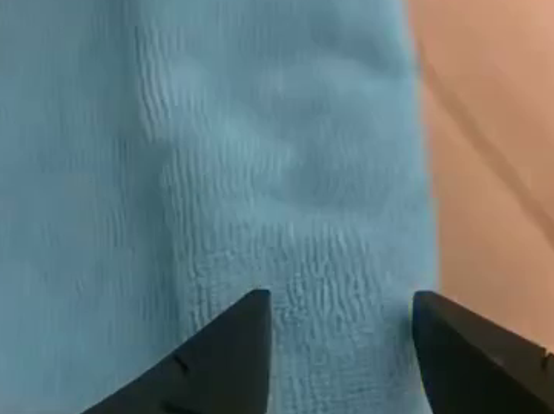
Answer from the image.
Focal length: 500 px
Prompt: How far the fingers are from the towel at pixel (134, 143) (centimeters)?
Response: Approximately 8.5 cm

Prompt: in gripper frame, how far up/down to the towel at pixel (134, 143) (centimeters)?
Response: Up: 2.8 cm

